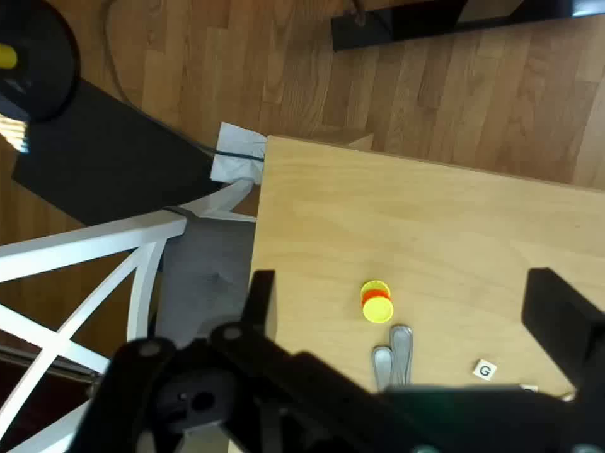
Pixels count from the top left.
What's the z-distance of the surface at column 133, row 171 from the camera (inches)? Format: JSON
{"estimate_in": 55.0}

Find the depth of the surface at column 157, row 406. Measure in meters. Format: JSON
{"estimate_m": 0.095}

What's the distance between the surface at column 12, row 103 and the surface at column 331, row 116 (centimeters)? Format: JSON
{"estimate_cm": 95.8}

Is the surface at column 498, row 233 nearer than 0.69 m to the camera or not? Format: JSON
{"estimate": true}

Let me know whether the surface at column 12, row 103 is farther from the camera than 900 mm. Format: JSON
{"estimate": true}

